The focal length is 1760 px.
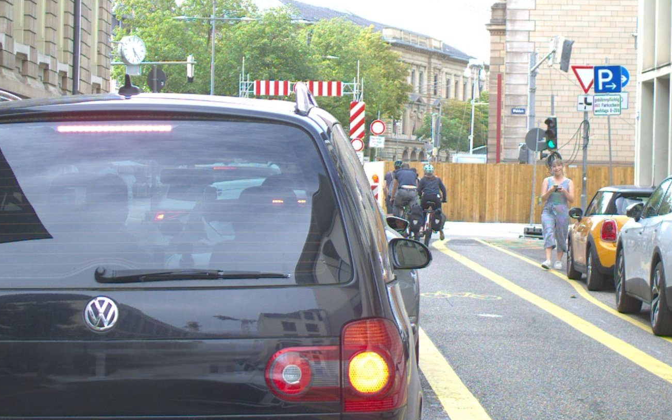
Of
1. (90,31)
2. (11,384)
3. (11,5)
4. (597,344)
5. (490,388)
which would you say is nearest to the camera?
(11,384)

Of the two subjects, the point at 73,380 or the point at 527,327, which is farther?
the point at 527,327

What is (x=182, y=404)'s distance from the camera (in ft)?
15.4

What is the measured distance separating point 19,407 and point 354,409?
2.94ft

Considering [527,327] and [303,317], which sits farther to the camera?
[527,327]

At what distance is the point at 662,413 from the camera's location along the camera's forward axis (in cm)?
1147

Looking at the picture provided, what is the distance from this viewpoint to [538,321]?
60.0 feet

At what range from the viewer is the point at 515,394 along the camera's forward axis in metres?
12.2

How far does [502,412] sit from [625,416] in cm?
83

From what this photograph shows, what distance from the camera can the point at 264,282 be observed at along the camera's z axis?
219 inches

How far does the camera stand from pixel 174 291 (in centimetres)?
759

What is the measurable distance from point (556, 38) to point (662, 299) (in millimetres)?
46842

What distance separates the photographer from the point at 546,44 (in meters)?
64.4

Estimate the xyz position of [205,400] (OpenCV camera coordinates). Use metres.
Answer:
(-0.35, 0.51, 4.77)

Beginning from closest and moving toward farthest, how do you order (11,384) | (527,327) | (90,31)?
(11,384) < (527,327) < (90,31)

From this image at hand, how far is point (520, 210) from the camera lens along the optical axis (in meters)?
59.4

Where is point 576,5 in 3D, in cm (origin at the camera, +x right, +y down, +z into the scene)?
(876, -737, 6422)

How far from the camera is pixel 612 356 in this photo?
15.1m

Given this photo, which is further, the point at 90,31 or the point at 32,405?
the point at 90,31

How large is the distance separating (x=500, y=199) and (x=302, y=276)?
5493 centimetres

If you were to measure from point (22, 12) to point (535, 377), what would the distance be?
25.1 m

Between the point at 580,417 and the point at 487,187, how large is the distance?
4853 cm

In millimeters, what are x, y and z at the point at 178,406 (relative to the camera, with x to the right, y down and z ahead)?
(-422, 525, 4739)
